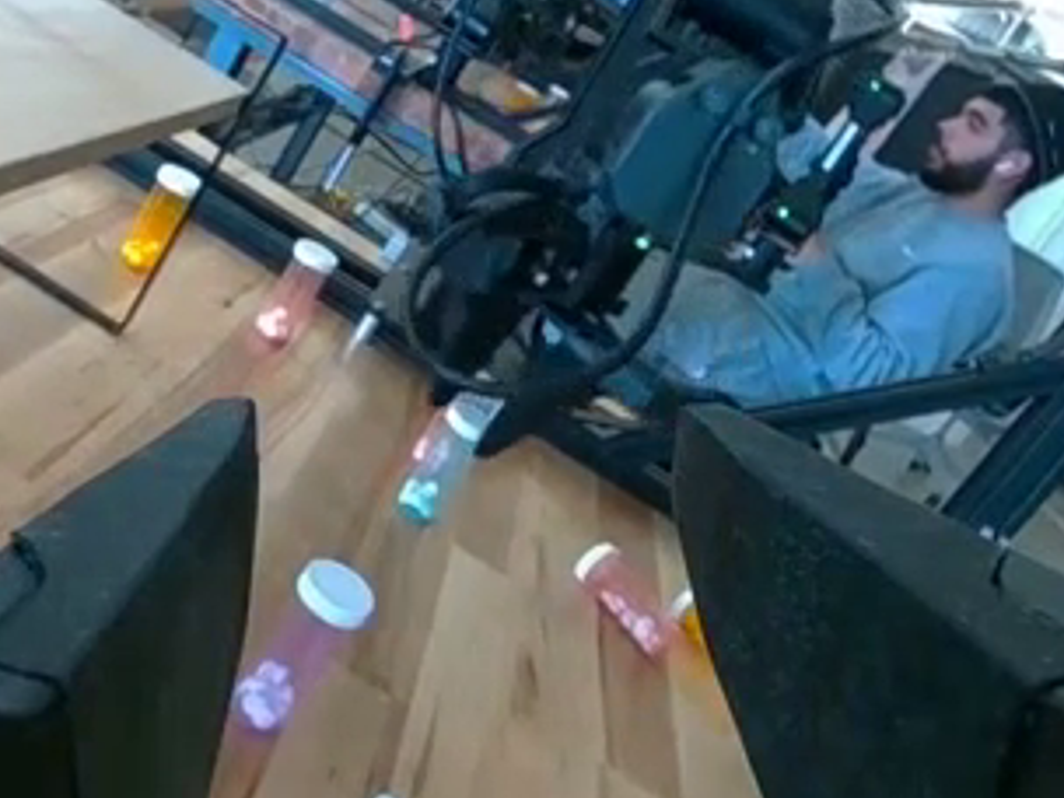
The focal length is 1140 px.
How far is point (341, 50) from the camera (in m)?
1.749
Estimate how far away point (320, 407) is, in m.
0.639
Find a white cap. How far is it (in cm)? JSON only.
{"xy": [334, 596], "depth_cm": 37.8}
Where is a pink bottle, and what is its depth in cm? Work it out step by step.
Pixel: (600, 568)
Edge pixels: (586, 553), (667, 641)
Span in pixels = √((667 − 586)² + (641 − 553)²) = 120 px
True span ≈ 6.4 cm
Distance = focal length × true span ÷ span in pixels = 1140 × 6.4 ÷ 120 = 60.8 cm
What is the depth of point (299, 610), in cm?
38.2
